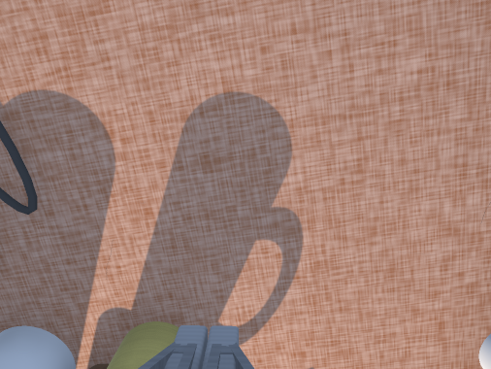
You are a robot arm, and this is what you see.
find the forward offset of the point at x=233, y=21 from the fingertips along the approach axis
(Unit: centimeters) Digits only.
16.3
